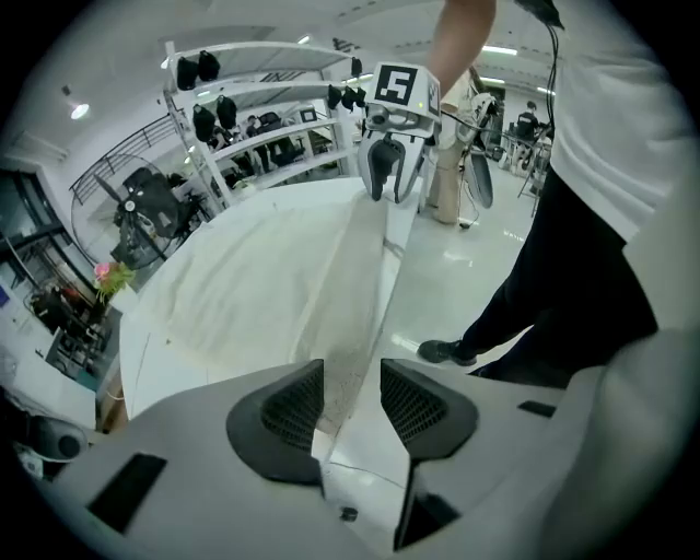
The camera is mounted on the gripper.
* **the strip at (356,318) camera distance:** 12.4 centimetres.
* **far object point (334,162) vs point (435,277):** Point (334,162).
* **point (372,156) z-depth:** 22.2 centimetres.
* **measured depth of point (219,247):** 31.1 centimetres.
* **closer to viewer point (427,148) vs point (302,427):** Point (302,427).
* **viewer distance to point (218,322):** 16.7 centimetres.
* **Distance (point (334,162), the strip at (356,318)):** 303.5 centimetres.
